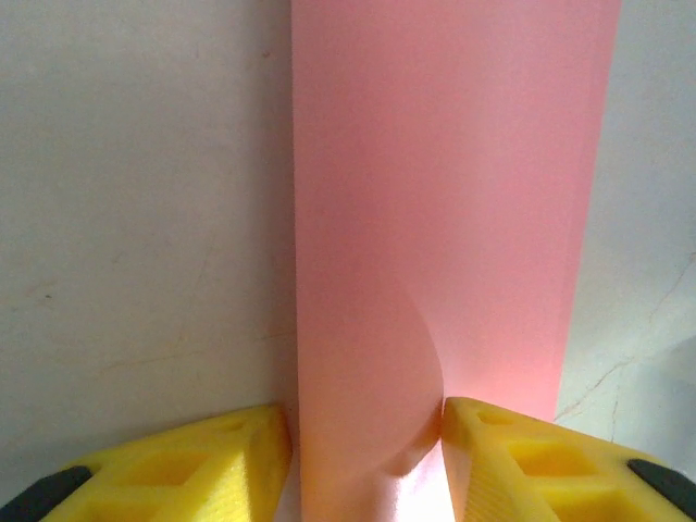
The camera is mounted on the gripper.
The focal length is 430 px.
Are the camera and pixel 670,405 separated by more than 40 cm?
No
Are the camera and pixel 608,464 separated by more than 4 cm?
Yes
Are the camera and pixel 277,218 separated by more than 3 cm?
Yes
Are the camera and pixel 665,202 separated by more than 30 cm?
No
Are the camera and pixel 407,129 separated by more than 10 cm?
No
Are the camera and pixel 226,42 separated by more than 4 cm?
Yes
